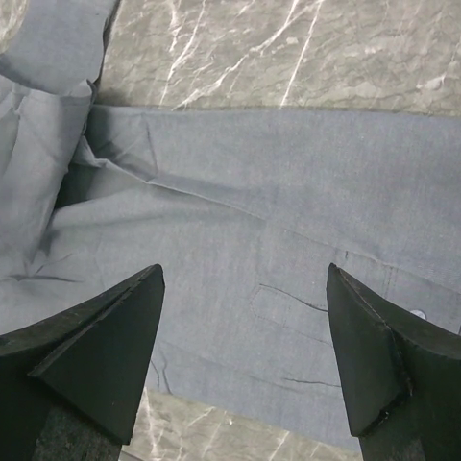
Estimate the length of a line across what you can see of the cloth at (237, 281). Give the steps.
Real size ≈ 25.3 cm
Edges: (203, 401), (286, 111)
Size in pixels = √((286 - 203)² + (401 - 111)²) = 302 px
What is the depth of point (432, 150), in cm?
24.2
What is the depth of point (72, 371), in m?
0.077
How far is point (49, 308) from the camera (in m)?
0.405
